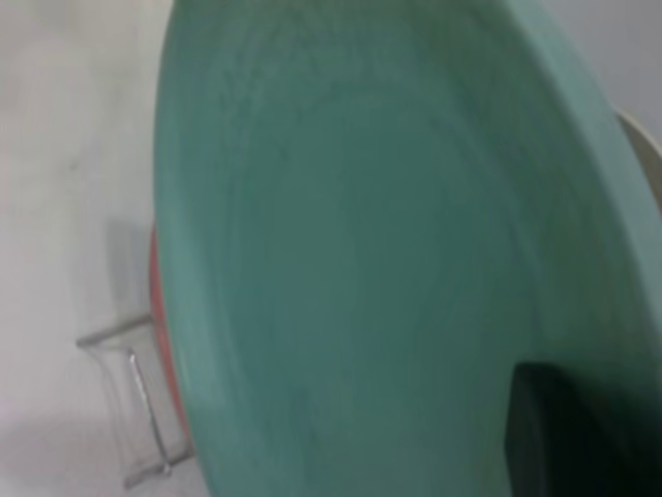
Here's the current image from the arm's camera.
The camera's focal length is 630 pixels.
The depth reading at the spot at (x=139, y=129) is 410 millimeters.
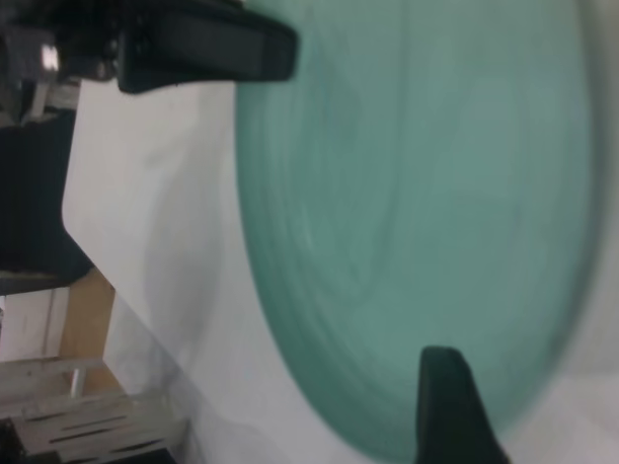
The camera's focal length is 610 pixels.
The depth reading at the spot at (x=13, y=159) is 909 millimeters.
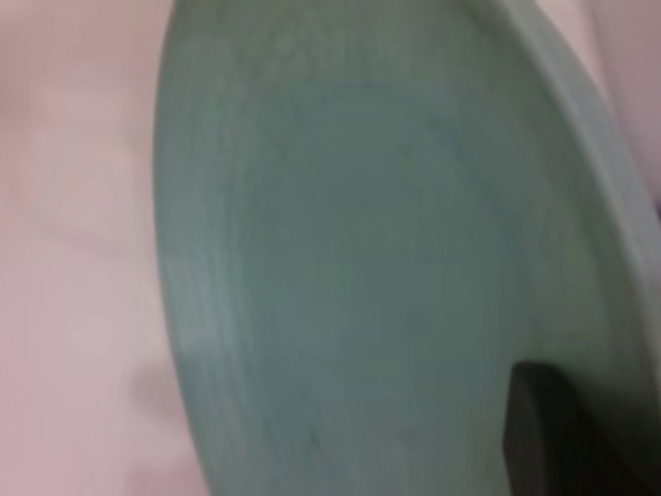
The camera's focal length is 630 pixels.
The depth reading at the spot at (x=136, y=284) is 360 millimeters.
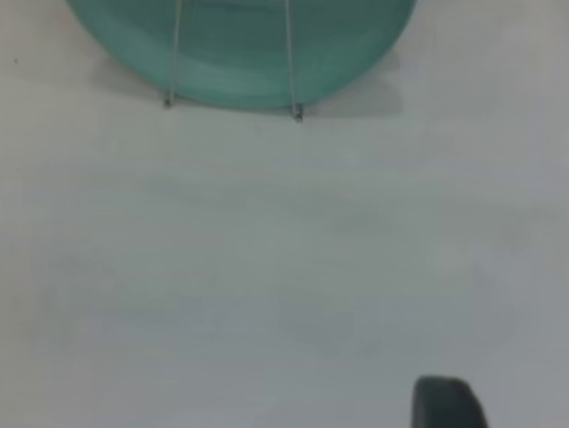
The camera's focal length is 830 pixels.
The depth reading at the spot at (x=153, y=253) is 481 millimeters.
